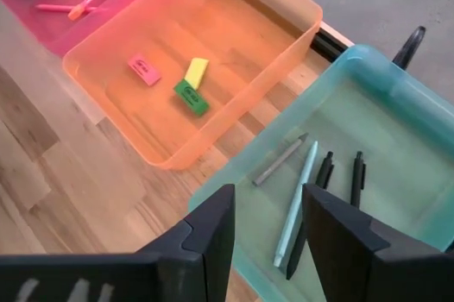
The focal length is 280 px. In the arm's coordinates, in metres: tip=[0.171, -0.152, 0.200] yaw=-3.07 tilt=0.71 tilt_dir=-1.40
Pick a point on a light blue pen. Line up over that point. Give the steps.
Light blue pen: at (293, 223)
Where the gripper would land: (271, 230)
Error right in the image ≈ 0.025 m
Error up in the image ≈ 0.006 m
Image right, in the arm's axes = (cos(yaw), sin(yaw)) = (cos(-3.07), sin(-3.07)) = (-0.997, -0.072)
Image up, in the arm's axes = (-sin(yaw), cos(yaw)) = (0.072, -0.997)
Move = error right × image right + error up × image up = 0.025 × (-0.997, -0.072) + 0.006 × (0.072, -0.997) = (-0.024, -0.008) m
New position = tip + move = (0.171, -0.152) + (-0.024, -0.008) = (0.147, -0.160) m
Length of the move = √((-0.024)² + (-0.008)²) = 0.025 m
Already lined up (within 0.02 m)? 0.025 ≥ 0.02, so no
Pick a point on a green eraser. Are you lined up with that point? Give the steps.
Green eraser: at (189, 95)
Where the gripper would land: (271, 230)
Error right in the image ≈ -0.099 m
Error up in the image ≈ 0.162 m
Image right, in the arm's axes = (cos(yaw), sin(yaw)) = (cos(-3.07), sin(-3.07)) = (-0.997, -0.072)
Image up, in the arm's axes = (-sin(yaw), cos(yaw)) = (0.072, -0.997)
Move = error right × image right + error up × image up = -0.099 × (-0.997, -0.072) + 0.162 × (0.072, -0.997) = (0.110, -0.154) m
New position = tip + move = (0.171, -0.152) + (0.110, -0.154) = (0.281, -0.306) m
Length of the move = √(0.110² + (-0.154)²) = 0.189 m
Lined up (within 0.02 m)? 0.189 ≥ 0.02, so no
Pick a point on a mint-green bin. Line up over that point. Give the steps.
Mint-green bin: at (440, 163)
Where the gripper would land: (271, 230)
Error right in the image ≈ 0.196 m
Error up in the image ≈ 0.073 m
Image right, in the arm's axes = (cos(yaw), sin(yaw)) = (cos(-3.07), sin(-3.07)) = (-0.997, -0.072)
Image up, in the arm's axes = (-sin(yaw), cos(yaw)) = (0.072, -0.997)
Move = error right × image right + error up × image up = 0.196 × (-0.997, -0.072) + 0.073 × (0.072, -0.997) = (-0.190, -0.087) m
New position = tip + move = (0.171, -0.152) + (-0.190, -0.087) = (-0.019, -0.239) m
Length of the move = √((-0.190)² + (-0.087)²) = 0.209 m
Already lined up (within 0.02 m)? 0.209 ≥ 0.02, so no
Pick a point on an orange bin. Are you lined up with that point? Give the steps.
Orange bin: at (244, 29)
Where the gripper would land: (271, 230)
Error right in the image ≈ -0.030 m
Error up in the image ≈ 0.269 m
Image right, in the arm's axes = (cos(yaw), sin(yaw)) = (cos(-3.07), sin(-3.07)) = (-0.997, -0.072)
Image up, in the arm's axes = (-sin(yaw), cos(yaw)) = (0.072, -0.997)
Move = error right × image right + error up × image up = -0.030 × (-0.997, -0.072) + 0.269 × (0.072, -0.997) = (0.049, -0.266) m
New position = tip + move = (0.171, -0.152) + (0.049, -0.266) = (0.220, -0.418) m
Length of the move = √(0.049² + (-0.266)²) = 0.270 m
Lined up (within 0.02 m)? 0.270 ≥ 0.02, so no
